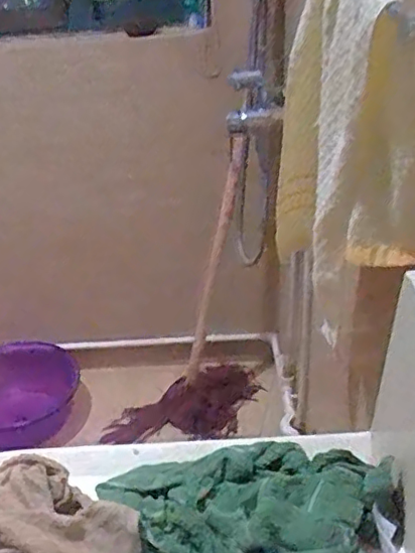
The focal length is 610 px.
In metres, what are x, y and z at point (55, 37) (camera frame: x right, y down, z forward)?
(-0.396, -0.620, 1.602)

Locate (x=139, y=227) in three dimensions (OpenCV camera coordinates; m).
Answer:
(-0.196, -0.141, 1.755)

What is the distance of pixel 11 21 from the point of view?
161.2 centimetres

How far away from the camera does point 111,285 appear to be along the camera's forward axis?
1.88m

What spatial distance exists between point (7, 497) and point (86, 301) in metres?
1.46

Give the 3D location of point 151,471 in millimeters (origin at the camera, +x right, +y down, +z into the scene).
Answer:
(-51, 178, 544)

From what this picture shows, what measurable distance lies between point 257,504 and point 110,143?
1353 millimetres

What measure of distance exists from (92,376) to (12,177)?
0.68 metres

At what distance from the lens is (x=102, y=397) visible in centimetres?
194.5

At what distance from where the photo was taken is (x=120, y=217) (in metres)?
1.76

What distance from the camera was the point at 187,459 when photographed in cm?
55.8

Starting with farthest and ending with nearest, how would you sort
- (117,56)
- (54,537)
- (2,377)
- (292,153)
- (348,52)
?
(2,377), (117,56), (292,153), (348,52), (54,537)

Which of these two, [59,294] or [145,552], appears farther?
[59,294]

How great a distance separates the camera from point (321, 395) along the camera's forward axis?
4.146 feet

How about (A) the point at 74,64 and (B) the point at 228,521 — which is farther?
(A) the point at 74,64

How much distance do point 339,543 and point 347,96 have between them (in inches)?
15.30

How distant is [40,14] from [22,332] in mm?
956

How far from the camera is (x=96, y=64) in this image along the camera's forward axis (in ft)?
5.27

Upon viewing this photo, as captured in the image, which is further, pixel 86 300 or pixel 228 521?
pixel 86 300

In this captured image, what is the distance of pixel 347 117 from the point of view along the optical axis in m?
0.59

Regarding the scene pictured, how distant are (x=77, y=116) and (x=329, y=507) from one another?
140.5 cm

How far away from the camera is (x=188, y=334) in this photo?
1.81 m

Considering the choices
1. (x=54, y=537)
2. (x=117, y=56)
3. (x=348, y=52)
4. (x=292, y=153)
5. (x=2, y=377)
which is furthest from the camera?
(x=2, y=377)
